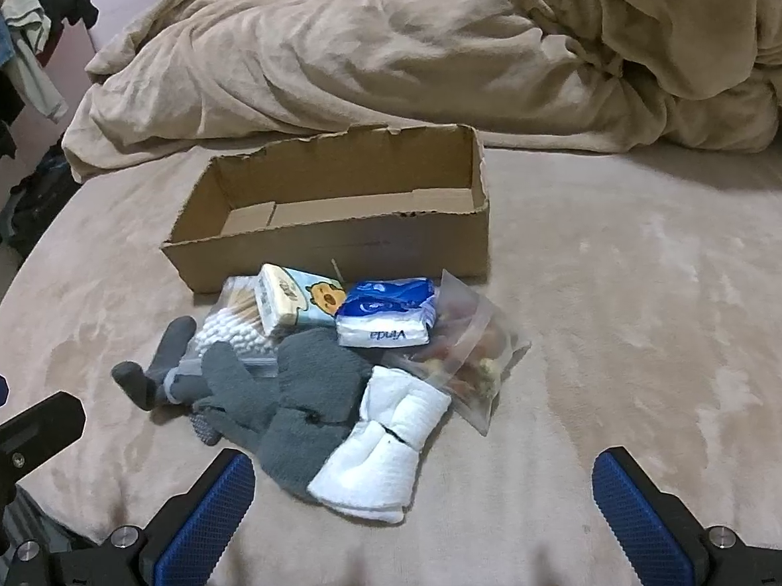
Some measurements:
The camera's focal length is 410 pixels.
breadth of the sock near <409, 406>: 4.5 cm
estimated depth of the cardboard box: 25.3 cm
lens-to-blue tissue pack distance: 23.9 cm
